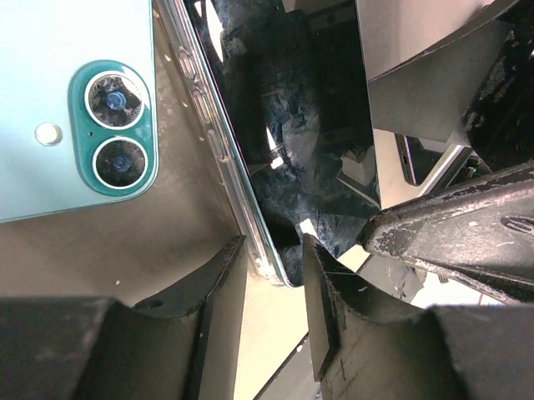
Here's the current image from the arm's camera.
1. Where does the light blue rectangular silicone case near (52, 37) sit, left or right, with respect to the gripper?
left
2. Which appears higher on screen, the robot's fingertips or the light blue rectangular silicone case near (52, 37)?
the light blue rectangular silicone case near (52, 37)
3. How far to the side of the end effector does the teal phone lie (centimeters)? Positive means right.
-5
